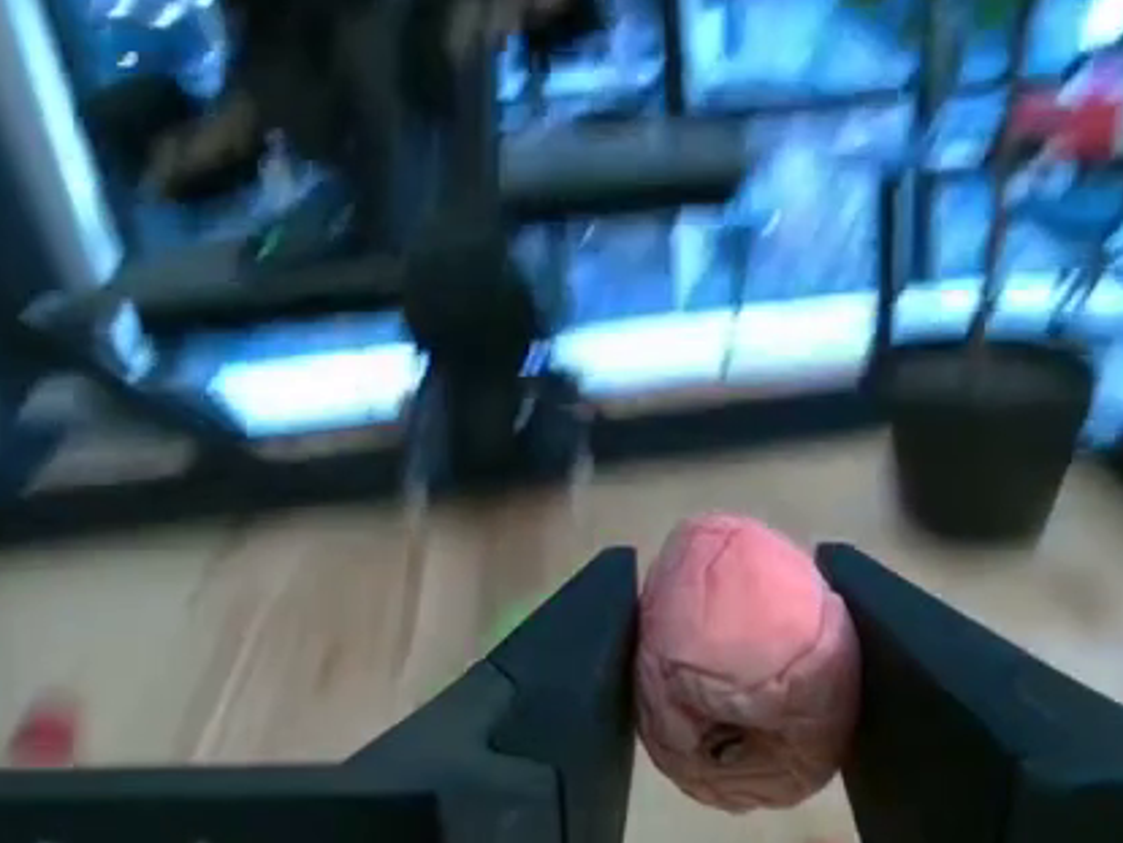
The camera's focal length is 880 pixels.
required jaw opening for the pink berry	22 mm
the pink berry observed depth	79 mm
